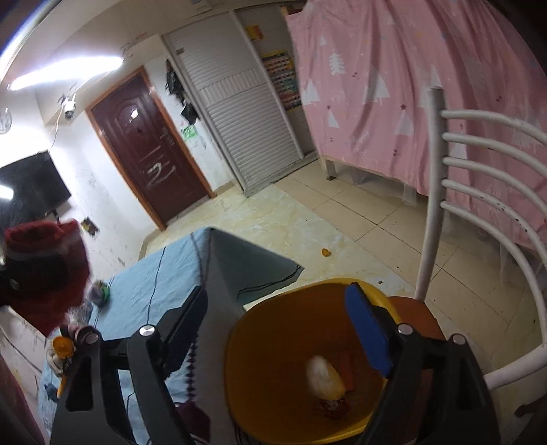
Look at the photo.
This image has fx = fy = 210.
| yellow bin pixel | column 260, row 342 |
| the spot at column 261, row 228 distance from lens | 1.650 metres |
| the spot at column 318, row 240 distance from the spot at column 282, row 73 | 1.769 metres |
